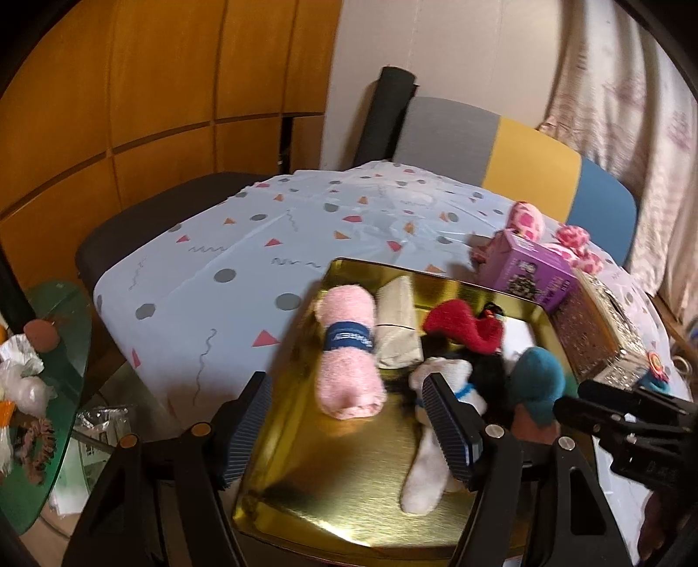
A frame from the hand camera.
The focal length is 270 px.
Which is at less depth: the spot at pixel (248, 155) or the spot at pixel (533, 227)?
the spot at pixel (533, 227)
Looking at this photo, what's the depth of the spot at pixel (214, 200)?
52.5 cm
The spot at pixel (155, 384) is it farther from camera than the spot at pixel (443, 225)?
no
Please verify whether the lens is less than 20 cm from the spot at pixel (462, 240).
no
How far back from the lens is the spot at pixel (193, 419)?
19.2 cm
